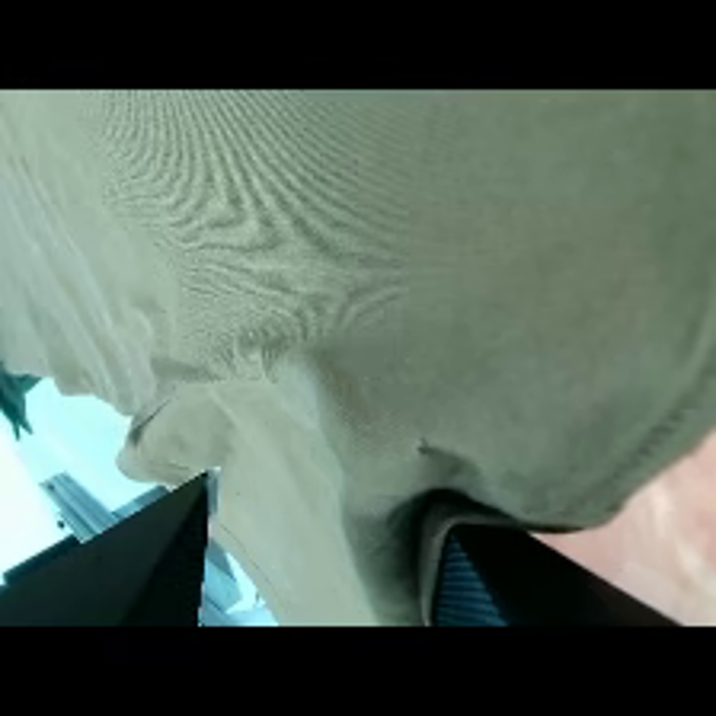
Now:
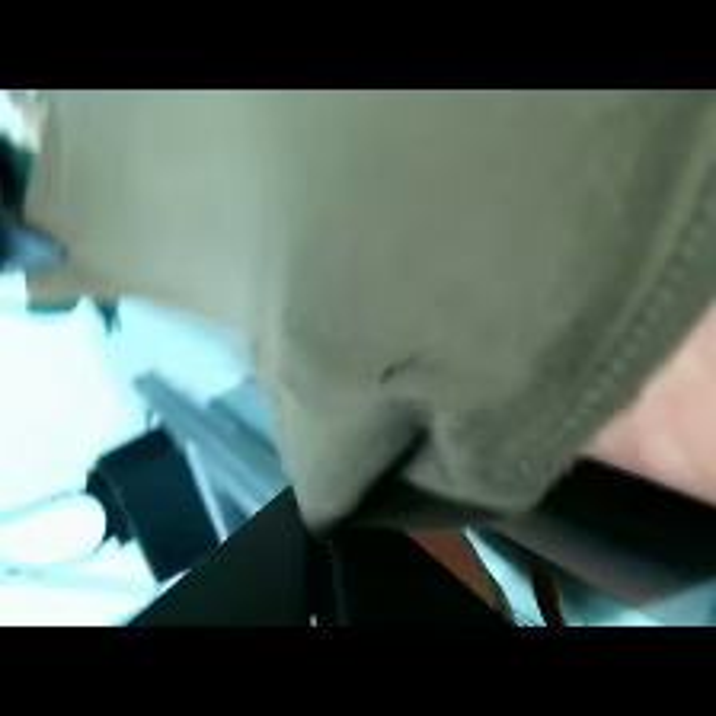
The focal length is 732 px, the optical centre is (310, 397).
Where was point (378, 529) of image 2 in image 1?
on the gripper
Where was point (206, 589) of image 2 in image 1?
on the gripper
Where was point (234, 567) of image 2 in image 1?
on the gripper
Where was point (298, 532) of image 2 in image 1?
on the gripper
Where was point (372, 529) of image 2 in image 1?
on the gripper
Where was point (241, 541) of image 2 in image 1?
on the gripper
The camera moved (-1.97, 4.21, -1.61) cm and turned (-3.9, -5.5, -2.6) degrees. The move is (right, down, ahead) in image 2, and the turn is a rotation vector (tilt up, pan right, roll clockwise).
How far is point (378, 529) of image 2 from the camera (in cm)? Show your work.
Match in image 1: it moves with the camera, so can't triangulate
Depth ≈ 13.2 cm
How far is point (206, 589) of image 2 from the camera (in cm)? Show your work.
Match in image 1: it moves with the camera, so can't triangulate
Depth ≈ 10.9 cm
